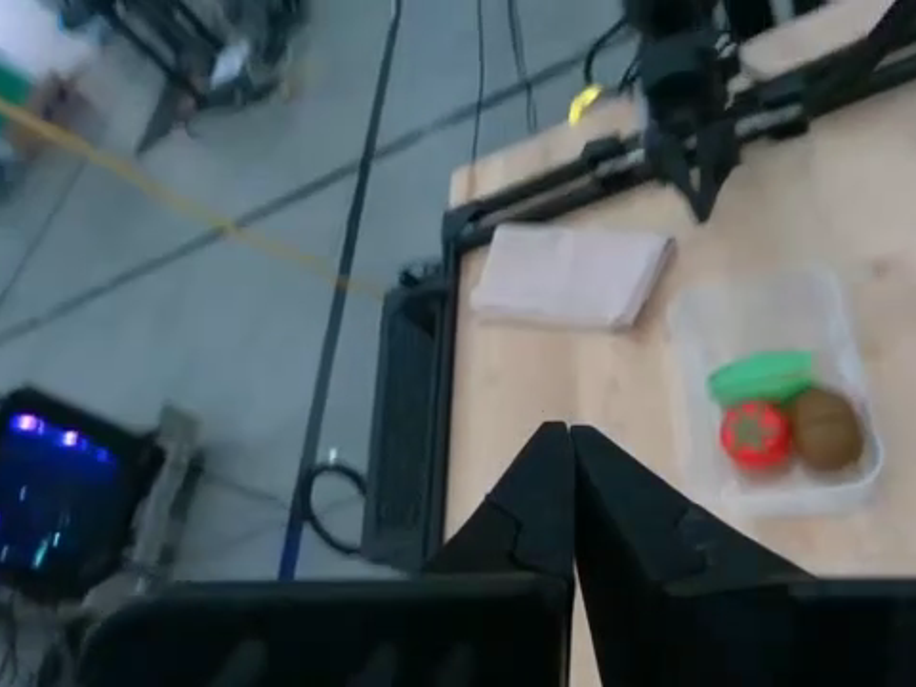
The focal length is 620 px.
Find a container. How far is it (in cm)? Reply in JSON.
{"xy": [775, 395], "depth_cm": 51.0}
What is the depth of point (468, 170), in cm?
95.9
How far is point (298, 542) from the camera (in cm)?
194.4
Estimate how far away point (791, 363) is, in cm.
51.2
